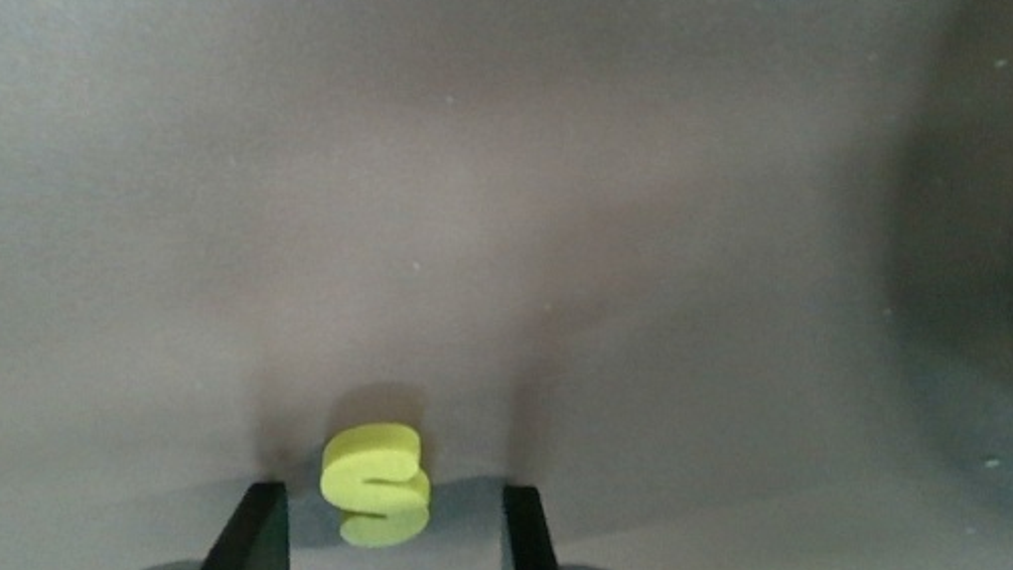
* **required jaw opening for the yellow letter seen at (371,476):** 2 cm
